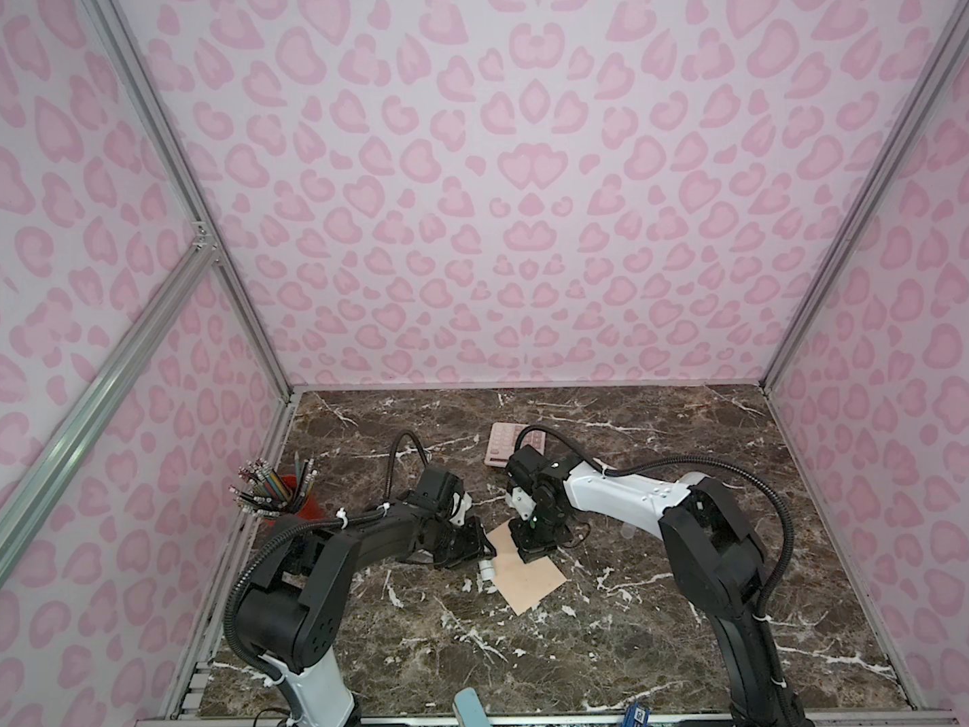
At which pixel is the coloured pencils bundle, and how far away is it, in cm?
(258, 489), 85.7 cm
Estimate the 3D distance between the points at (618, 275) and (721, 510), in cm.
63.0
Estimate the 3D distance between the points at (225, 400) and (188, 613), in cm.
41.1
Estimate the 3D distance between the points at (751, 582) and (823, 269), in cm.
74.6
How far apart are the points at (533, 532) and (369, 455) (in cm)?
43.8
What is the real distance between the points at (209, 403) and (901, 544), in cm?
129.2
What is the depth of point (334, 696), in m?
0.617
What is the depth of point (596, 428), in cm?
115.3
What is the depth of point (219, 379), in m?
1.017
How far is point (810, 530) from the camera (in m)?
0.983
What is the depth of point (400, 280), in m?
1.059
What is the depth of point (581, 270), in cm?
104.1
